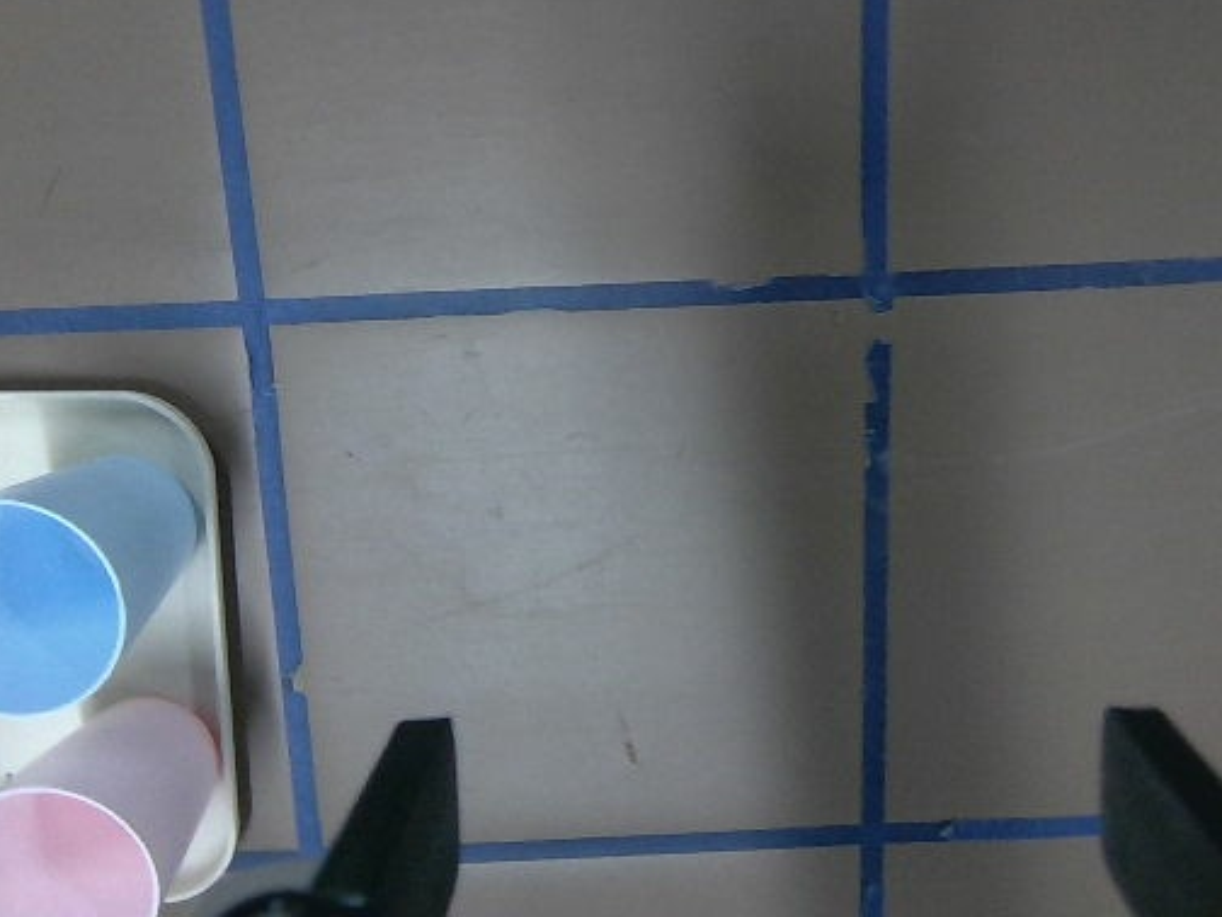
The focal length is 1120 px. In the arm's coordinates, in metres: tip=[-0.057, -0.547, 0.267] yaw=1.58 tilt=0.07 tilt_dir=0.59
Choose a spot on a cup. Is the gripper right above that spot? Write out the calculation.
Cup: pixel (35, 578)
Going straight down, the gripper lands at: (695, 362)
Offset right in the picture ~ -0.253 m
Offset up in the picture ~ -0.073 m
Picture right, in the arm's axes = (cos(yaw), sin(yaw)) = (cos(1.58), sin(1.58)) = (-0.009, 1.000)
Picture up, in the arm's axes = (-sin(yaw), cos(yaw)) = (-1.000, -0.009)
Move = offset right * picture right + offset up * picture up = -0.253 * (-0.009, 1.000) + (-0.073) * (-1.000, -0.009) = (0.075, -0.252) m
Goal = tip + move = (-0.057, -0.547) + (0.075, -0.252) = (0.018, -0.799) m
Length of the move = sqrt(0.075**2 + (-0.252)**2) = 0.263 m
Lined up (within 0.02 m)? 0.263 >= 0.02, so no
